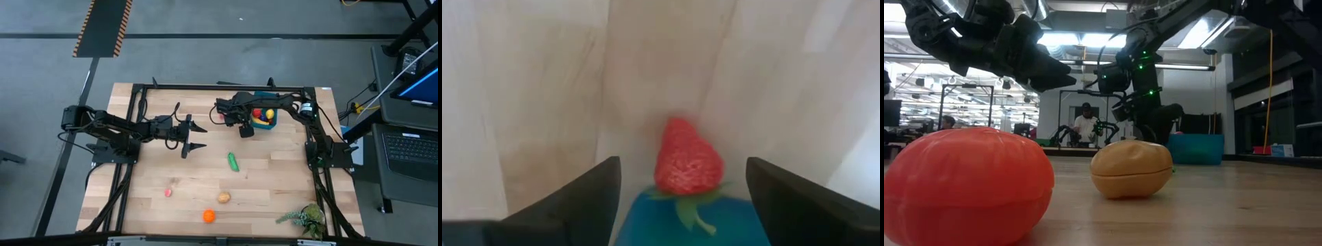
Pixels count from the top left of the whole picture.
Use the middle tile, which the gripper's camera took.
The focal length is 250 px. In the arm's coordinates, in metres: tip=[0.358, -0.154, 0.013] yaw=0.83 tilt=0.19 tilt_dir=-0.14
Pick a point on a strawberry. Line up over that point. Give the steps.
Strawberry: at (687, 164)
Spot straight below the gripper: (676, 158)
Offset right in the image ≈ 0.005 m
Offset up in the image ≈ -0.002 m
Image right, in the arm's axes = (cos(yaw), sin(yaw)) = (cos(0.83), sin(0.83)) = (0.675, 0.738)
Image up, in the arm's axes = (-sin(yaw), cos(yaw)) = (-0.738, 0.675)
Move = offset right × image right + offset up × image up = 0.005 × (0.675, 0.738) + (-0.002) × (-0.738, 0.675) = (0.005, 0.002) m
Goal = tip + move = (0.358, -0.154) + (0.005, 0.002) = (0.363, -0.152) m
Distance to move = √(0.005² + 0.002²) = 0.005 m
Lined up to begin with (within 0.02 m)? 0.005 < 0.02, so yes
